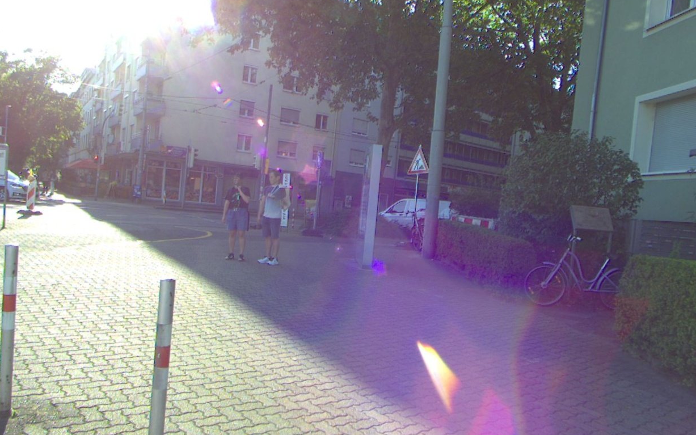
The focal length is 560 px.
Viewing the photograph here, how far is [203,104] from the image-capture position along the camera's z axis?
44.1 metres

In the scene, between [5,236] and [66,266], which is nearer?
[66,266]

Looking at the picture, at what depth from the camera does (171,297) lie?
693cm

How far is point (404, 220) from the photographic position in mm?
25798

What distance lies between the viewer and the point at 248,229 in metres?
10.7

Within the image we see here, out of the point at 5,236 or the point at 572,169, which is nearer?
the point at 572,169

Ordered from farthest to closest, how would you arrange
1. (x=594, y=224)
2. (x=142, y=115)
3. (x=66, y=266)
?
1. (x=142, y=115)
2. (x=594, y=224)
3. (x=66, y=266)

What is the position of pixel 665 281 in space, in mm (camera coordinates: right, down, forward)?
(2927, 569, 5328)

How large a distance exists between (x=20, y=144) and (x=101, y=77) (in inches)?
970

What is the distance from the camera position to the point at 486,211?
47.1ft

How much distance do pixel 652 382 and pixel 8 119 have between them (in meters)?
43.3

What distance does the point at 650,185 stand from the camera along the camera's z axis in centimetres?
1139

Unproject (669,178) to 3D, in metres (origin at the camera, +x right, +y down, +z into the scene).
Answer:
(6.01, -0.70, 10.86)

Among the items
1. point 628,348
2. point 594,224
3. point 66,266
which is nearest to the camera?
point 628,348

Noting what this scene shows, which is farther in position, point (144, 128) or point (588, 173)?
point (144, 128)

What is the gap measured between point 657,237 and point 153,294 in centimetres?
762

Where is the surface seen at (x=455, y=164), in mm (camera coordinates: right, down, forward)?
(11573, -5533, 61715)

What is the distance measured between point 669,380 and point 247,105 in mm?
43565

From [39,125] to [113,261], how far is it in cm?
3487

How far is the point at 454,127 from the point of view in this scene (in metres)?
23.7

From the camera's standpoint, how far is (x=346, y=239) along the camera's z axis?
66.4 ft

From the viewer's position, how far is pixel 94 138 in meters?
68.0

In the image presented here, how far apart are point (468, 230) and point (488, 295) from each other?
1.98m
